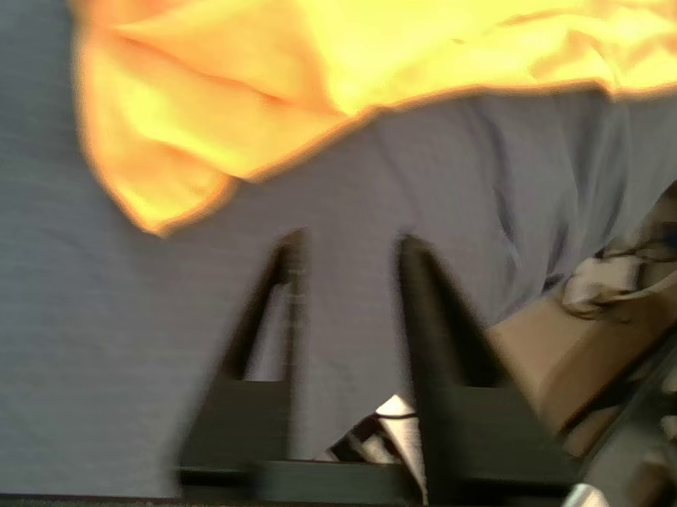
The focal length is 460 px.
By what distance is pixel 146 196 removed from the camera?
5.98 inches

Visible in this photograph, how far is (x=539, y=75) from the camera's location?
232 mm

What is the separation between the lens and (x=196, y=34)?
0.142m

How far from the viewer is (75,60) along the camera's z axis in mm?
163

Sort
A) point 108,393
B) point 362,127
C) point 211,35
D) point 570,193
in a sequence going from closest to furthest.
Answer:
point 211,35
point 108,393
point 362,127
point 570,193

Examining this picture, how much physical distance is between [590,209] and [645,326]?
123.1cm

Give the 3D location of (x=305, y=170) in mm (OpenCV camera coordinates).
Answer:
(-15, -36, 201)

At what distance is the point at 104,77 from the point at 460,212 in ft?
0.582

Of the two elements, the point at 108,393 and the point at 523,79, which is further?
the point at 523,79

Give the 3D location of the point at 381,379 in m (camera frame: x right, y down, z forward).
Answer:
(0.023, 0.067, 0.244)

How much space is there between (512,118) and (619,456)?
0.923 ft

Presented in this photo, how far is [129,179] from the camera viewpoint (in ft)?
0.485

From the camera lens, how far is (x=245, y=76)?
0.506 ft

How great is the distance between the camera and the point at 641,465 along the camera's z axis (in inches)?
14.46

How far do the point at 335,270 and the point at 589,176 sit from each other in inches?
6.90

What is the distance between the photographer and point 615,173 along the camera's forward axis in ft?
0.978

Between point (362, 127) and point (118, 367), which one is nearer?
point (118, 367)

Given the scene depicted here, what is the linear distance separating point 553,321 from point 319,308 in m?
1.094

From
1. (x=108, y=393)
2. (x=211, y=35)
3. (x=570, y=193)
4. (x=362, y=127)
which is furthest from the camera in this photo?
(x=570, y=193)

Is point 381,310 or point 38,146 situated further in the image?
point 381,310

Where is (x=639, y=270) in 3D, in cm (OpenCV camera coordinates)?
(79.9, 4.6, 124.2)

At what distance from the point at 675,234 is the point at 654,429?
3.666 feet

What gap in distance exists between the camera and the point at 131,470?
0.580ft
